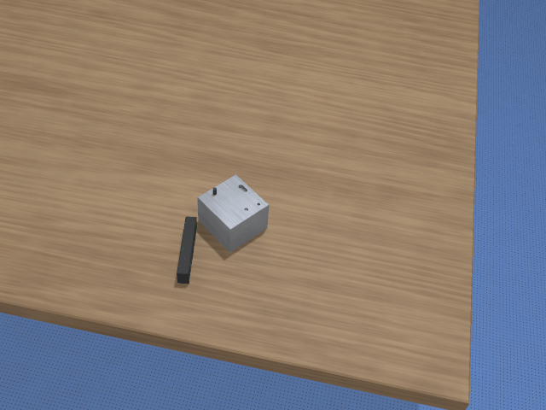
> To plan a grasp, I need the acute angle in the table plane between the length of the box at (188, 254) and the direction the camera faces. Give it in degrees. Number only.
2
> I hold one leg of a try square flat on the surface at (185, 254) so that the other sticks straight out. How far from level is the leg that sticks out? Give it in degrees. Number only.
89
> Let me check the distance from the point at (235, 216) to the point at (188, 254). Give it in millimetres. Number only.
72
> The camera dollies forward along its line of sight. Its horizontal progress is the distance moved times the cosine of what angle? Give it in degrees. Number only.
50
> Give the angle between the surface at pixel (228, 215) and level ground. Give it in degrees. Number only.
0
